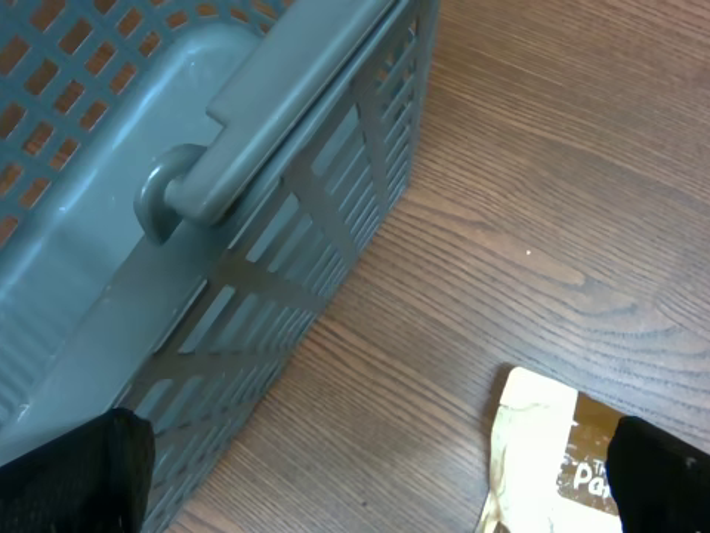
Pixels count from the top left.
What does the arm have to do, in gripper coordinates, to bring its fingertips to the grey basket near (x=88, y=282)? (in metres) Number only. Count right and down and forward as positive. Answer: -0.224, 0.103, 0.259
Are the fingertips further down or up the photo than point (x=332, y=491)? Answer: Up.
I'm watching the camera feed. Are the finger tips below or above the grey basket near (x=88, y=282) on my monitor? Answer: Below.
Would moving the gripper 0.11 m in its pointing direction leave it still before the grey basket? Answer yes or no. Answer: Yes.
